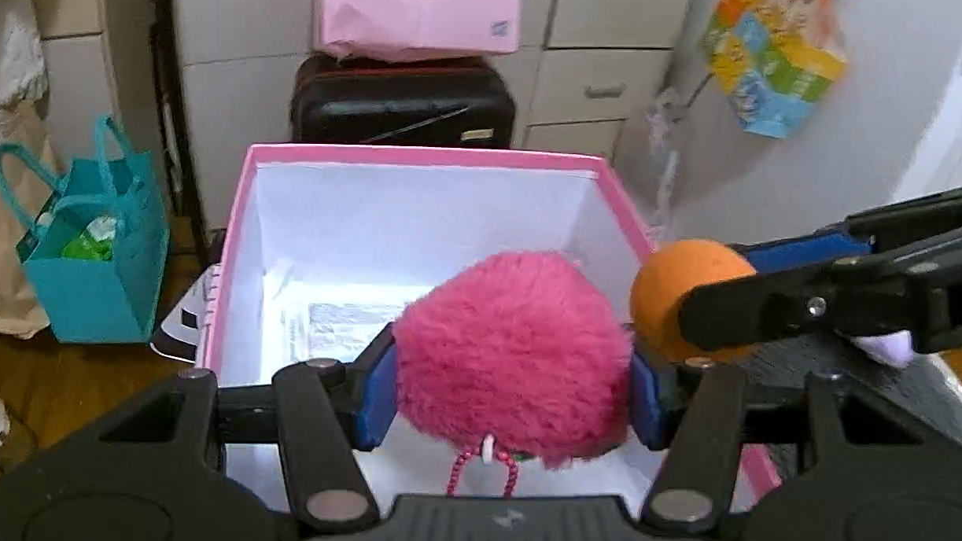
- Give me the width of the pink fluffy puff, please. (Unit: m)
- approx. 0.053 metres
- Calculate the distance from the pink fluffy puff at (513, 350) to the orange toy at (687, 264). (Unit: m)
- approx. 0.064 metres
